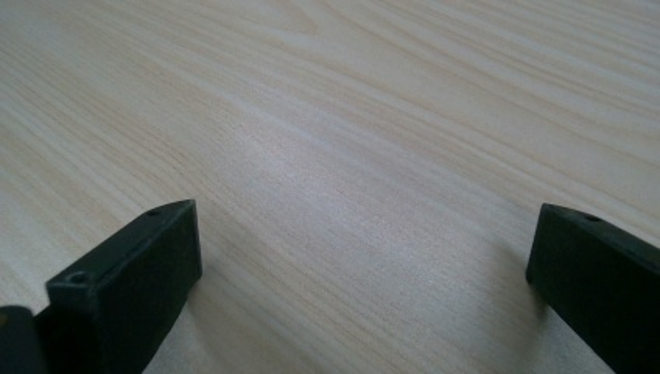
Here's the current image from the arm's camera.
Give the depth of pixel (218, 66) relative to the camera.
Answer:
13.5 cm.
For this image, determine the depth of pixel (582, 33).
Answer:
14.4 cm.
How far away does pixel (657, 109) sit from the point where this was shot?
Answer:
12.5 cm.
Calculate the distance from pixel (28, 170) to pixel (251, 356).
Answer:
9.8 cm.
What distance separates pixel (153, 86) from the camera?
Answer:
13.0 cm.
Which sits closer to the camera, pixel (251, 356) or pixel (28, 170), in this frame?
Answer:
Pixel (251, 356).
